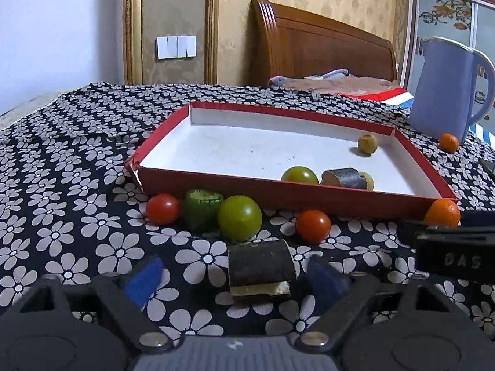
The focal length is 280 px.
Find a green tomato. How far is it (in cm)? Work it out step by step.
Pixel: (240, 214)
Edges: (217, 218), (262, 218)
Size in pixels = 262 - 217 = 45 px
True size ≈ 3.2 cm
Depth = focal length · true size / size in pixels = 280 · 3.2 / 45 = 19.9 cm
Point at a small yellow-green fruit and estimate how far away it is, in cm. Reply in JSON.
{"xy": [366, 143], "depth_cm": 33.4}
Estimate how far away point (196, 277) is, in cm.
16.5
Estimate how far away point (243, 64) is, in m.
1.26
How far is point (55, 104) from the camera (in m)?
0.57
